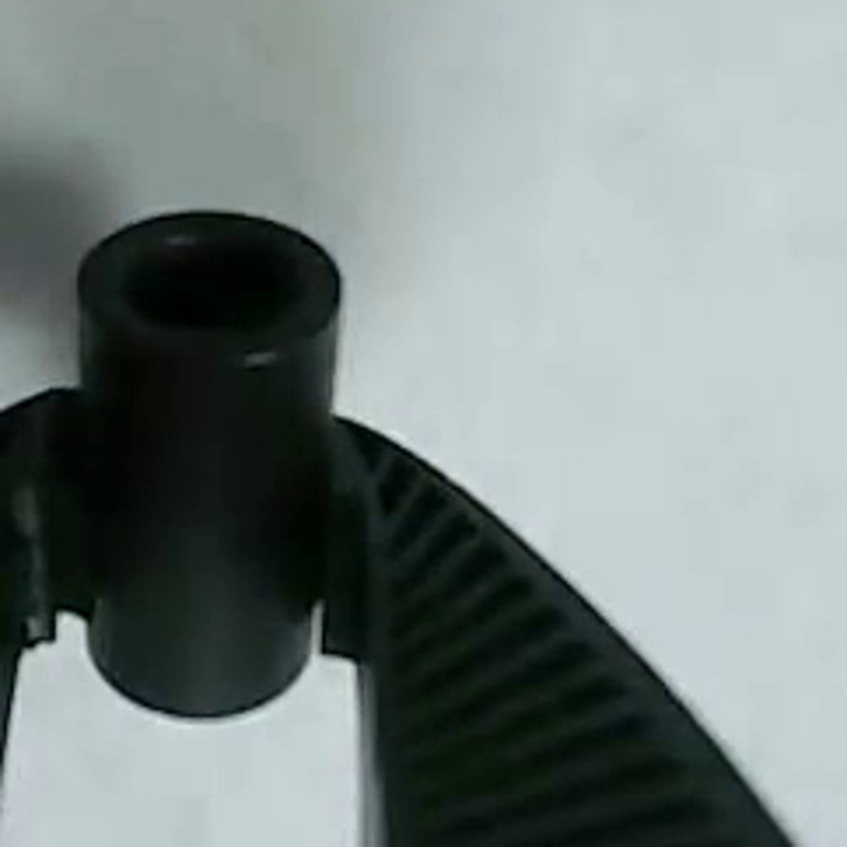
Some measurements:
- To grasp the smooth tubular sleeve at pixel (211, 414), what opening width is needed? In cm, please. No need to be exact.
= 2
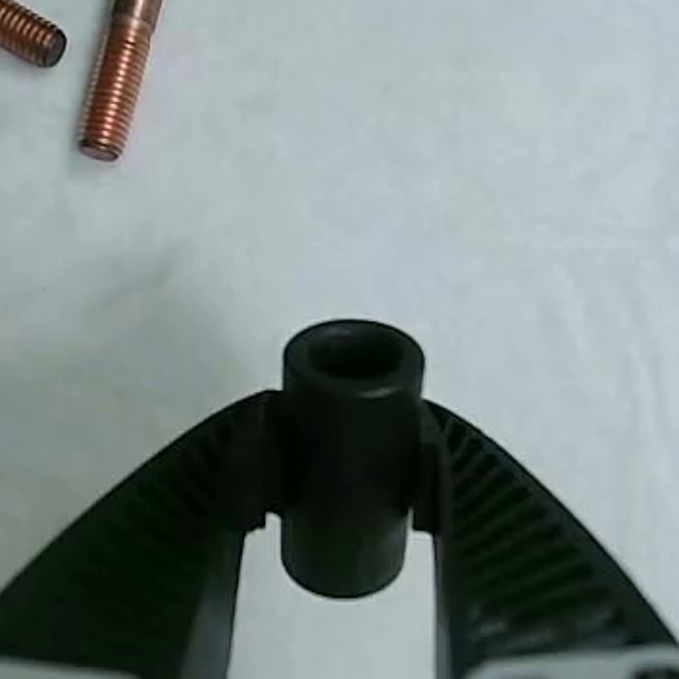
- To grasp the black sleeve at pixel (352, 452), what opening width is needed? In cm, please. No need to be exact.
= 2
